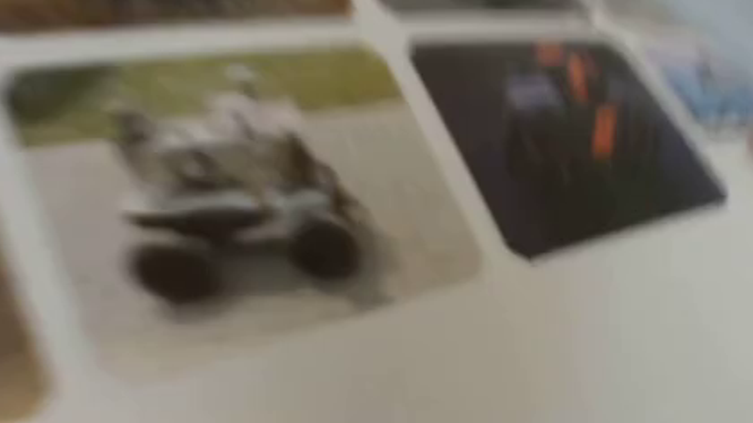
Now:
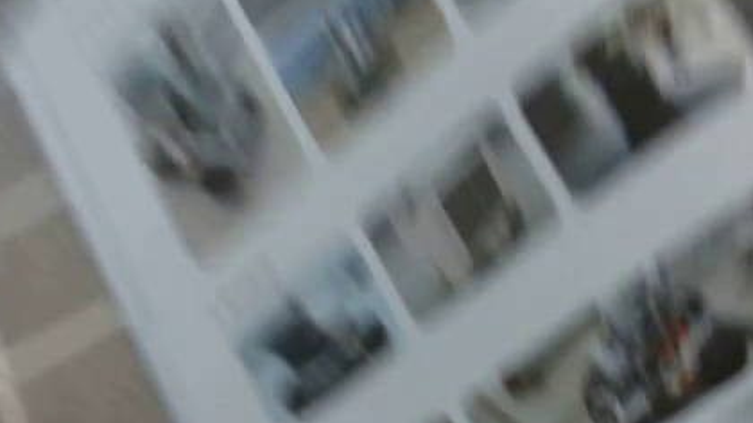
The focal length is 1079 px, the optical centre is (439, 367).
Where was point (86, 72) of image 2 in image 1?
out of view
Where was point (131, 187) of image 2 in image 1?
out of view
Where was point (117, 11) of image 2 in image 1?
out of view
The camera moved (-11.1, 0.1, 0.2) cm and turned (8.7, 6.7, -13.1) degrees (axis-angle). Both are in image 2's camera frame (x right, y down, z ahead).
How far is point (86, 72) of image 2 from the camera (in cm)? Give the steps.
Same point in image 1: out of view, so can't triangulate
Depth by eye ≈ 30.1 cm
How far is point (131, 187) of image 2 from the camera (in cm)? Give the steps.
Same point in image 1: out of view, so can't triangulate
Depth by eye ≈ 29.1 cm
